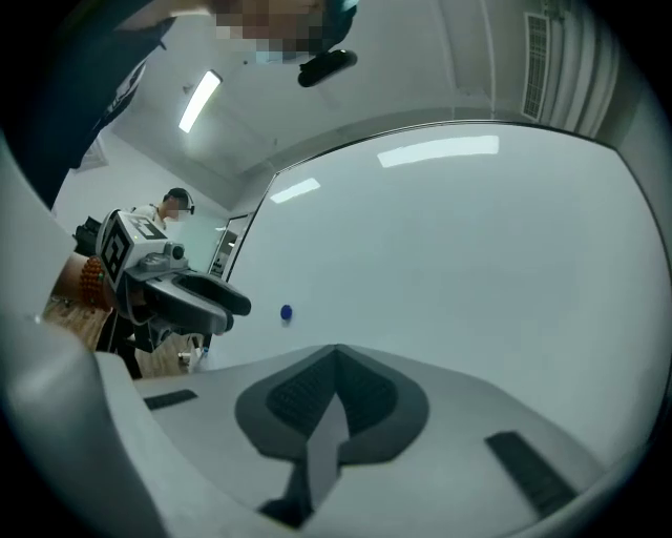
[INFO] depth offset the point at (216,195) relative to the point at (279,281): 217.2 cm
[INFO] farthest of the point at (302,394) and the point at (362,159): the point at (362,159)
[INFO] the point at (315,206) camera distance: 36.7 cm
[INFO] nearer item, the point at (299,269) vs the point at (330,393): the point at (330,393)
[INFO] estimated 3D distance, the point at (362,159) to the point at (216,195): 340.1 cm
